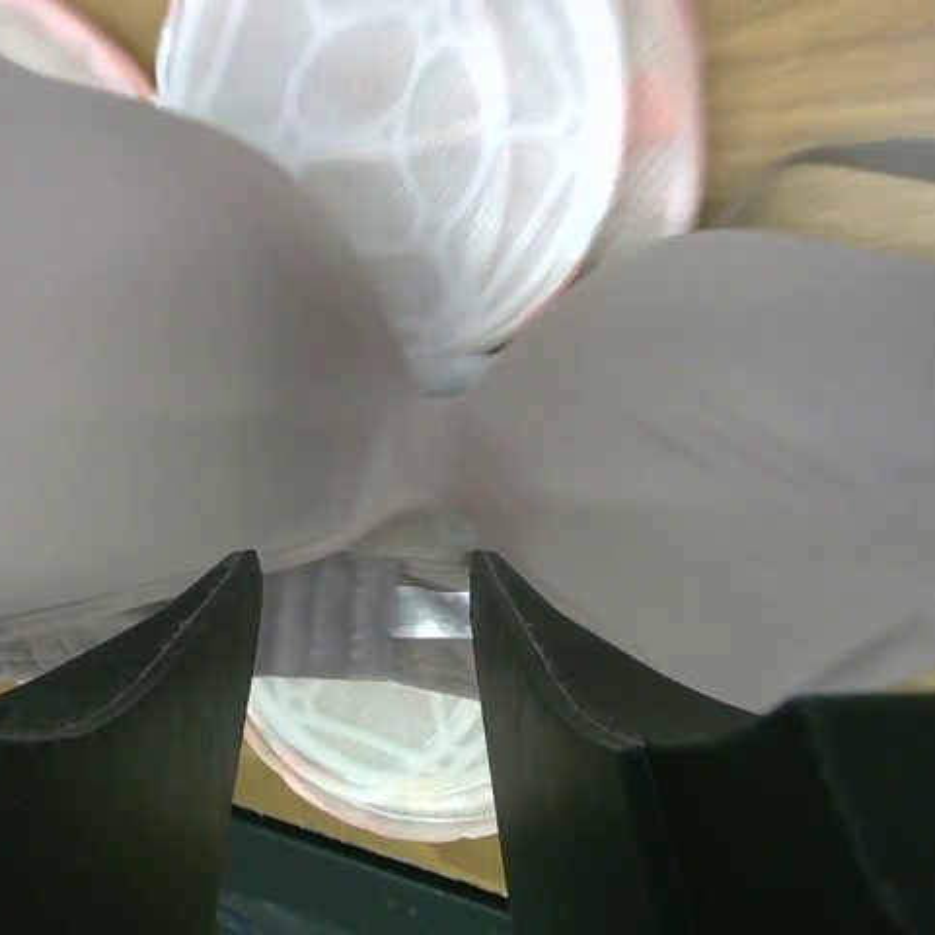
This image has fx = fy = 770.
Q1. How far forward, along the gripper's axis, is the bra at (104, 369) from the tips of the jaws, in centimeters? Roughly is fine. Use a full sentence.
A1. Along where the gripper points, the separation between its tips and the bra at (104, 369) is 6 centimeters.

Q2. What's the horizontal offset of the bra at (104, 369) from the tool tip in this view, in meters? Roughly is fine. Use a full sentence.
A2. The sideways correction needed to align the end effector with the bra at (104, 369) is 0.06 meters to the left.

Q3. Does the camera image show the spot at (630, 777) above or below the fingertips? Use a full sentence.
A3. In the camera image, the spot at (630, 777) is below the fingertips.

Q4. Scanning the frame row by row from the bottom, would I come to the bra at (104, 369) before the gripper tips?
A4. No.

